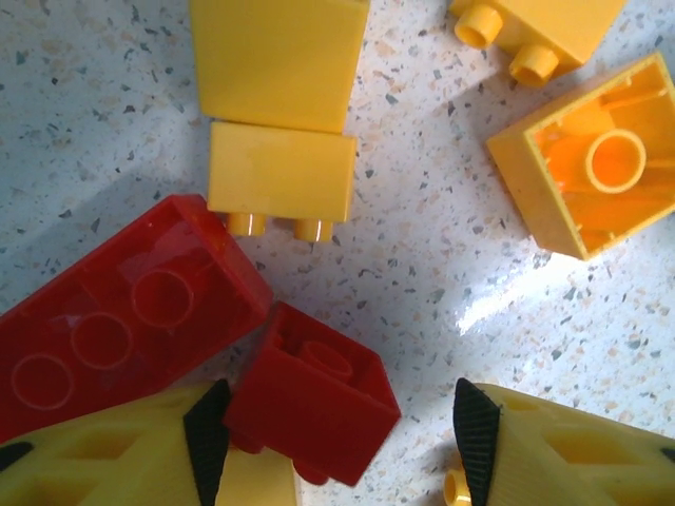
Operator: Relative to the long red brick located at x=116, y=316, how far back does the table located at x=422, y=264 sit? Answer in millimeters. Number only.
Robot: 25
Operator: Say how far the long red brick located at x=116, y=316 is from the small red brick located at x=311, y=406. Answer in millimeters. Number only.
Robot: 45
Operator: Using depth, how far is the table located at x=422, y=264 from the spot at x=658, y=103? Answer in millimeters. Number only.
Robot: 61
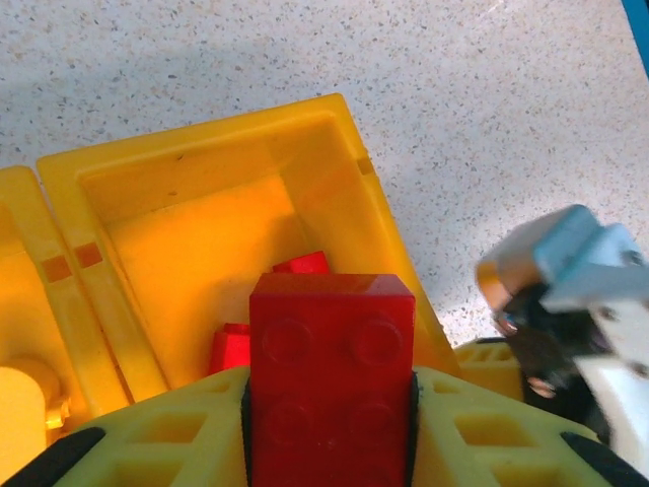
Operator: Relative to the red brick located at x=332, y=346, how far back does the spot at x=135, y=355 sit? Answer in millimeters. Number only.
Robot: 50
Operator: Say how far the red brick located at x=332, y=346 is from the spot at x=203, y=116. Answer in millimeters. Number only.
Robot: 191
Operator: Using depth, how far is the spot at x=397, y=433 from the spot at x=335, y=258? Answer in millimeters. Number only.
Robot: 135
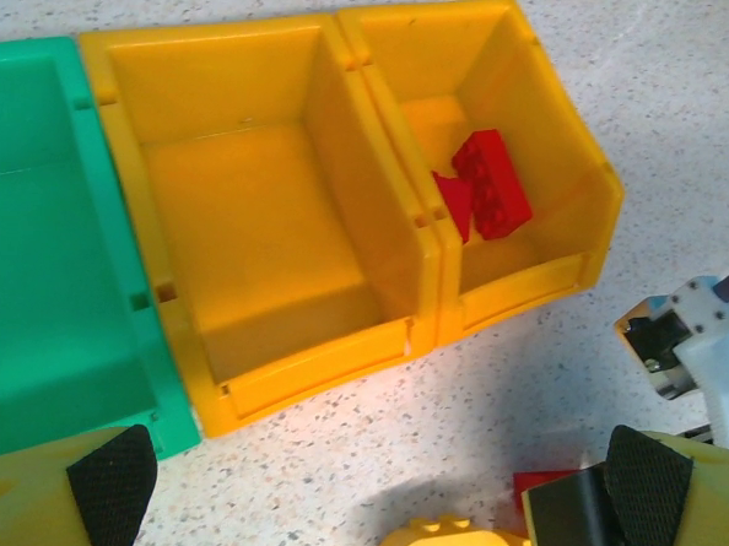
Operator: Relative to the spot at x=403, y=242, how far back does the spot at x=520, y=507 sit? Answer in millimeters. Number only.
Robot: 36
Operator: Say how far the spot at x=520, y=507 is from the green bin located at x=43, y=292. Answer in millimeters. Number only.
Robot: 279
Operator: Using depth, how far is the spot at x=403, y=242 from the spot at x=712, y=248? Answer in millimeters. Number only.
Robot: 295
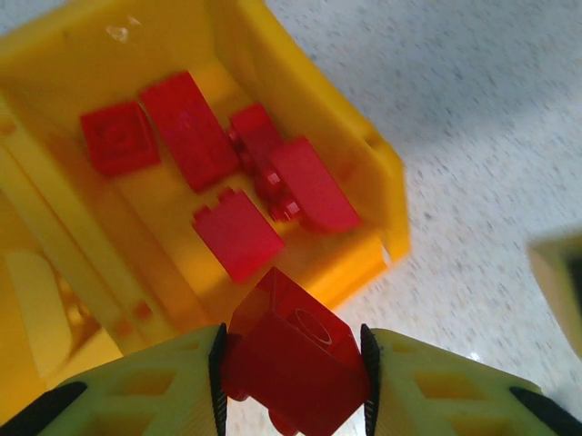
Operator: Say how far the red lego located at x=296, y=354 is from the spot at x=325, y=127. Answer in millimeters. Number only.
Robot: 107
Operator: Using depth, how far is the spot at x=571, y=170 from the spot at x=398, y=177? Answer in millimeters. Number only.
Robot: 172
